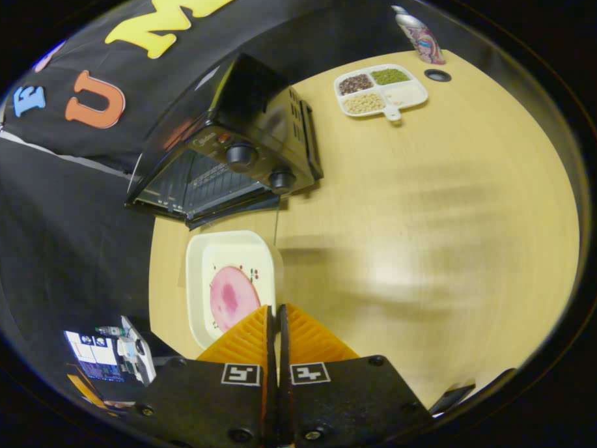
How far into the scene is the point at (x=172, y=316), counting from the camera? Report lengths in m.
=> 0.482
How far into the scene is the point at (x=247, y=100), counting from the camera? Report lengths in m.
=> 0.196
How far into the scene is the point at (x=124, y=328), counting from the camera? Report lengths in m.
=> 0.726
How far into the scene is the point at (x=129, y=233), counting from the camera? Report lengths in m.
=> 0.914
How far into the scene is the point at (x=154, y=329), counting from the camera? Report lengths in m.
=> 0.555
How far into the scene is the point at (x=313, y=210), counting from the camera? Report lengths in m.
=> 0.315
